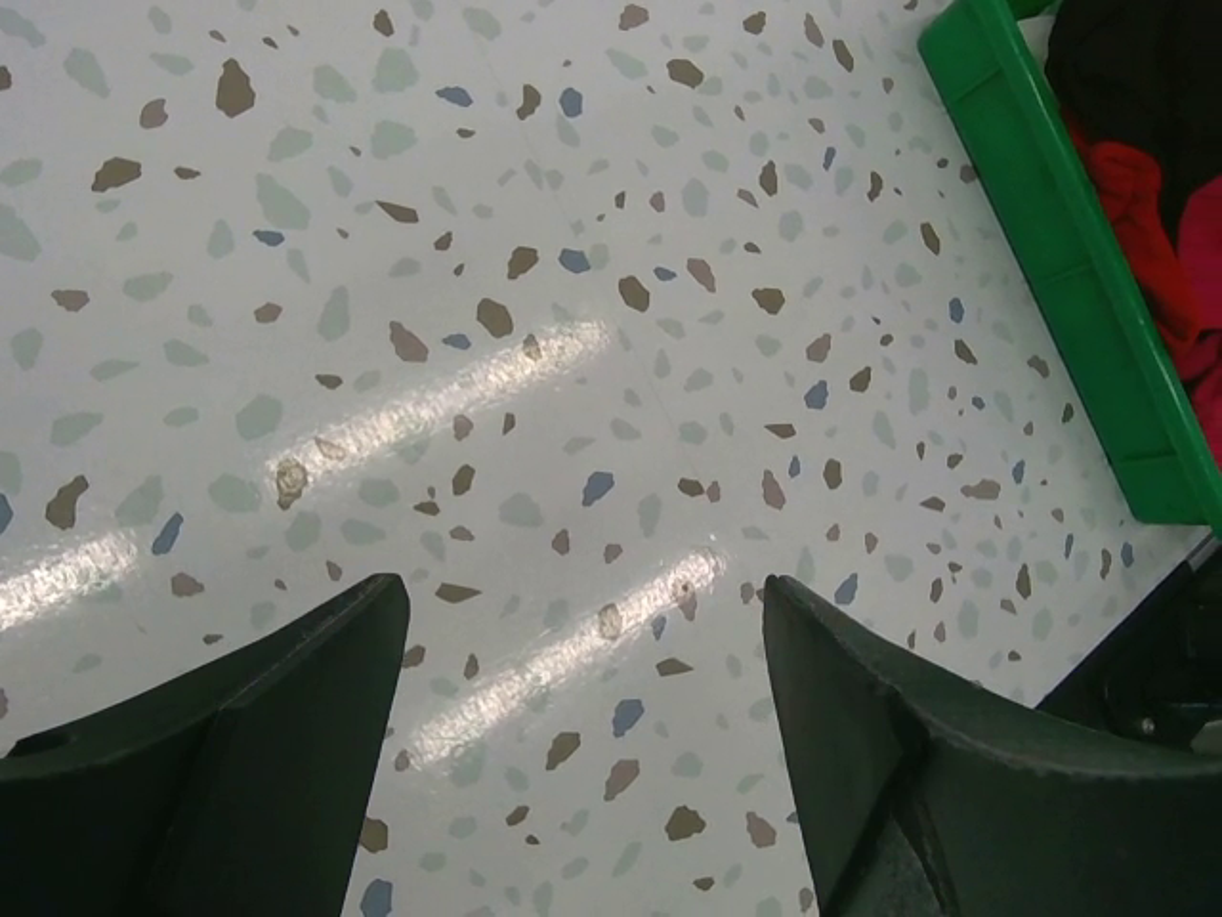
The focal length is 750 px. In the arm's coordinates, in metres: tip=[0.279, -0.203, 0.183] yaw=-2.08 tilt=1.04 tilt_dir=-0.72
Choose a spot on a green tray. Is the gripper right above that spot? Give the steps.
Green tray: pixel (986, 75)
Going straight down, the gripper lands at: (449, 586)
Error right in the image ~ 0.286 m
Error up in the image ~ 0.292 m
Image right, in the arm's axes = (cos(yaw), sin(yaw)) = (cos(-2.08), sin(-2.08)) = (-0.487, -0.873)
Image up, in the arm's axes = (-sin(yaw), cos(yaw)) = (0.873, -0.487)
Move = error right * image right + error up * image up = 0.286 * (-0.487, -0.873) + 0.292 * (0.873, -0.487) = (0.116, -0.392) m
New position = tip + move = (0.279, -0.203) + (0.116, -0.392) = (0.395, -0.595) m
Distance to move = sqrt(0.116**2 + (-0.392)**2) = 0.409 m
Lined up (within 0.02 m)? 0.409 >= 0.02, so no
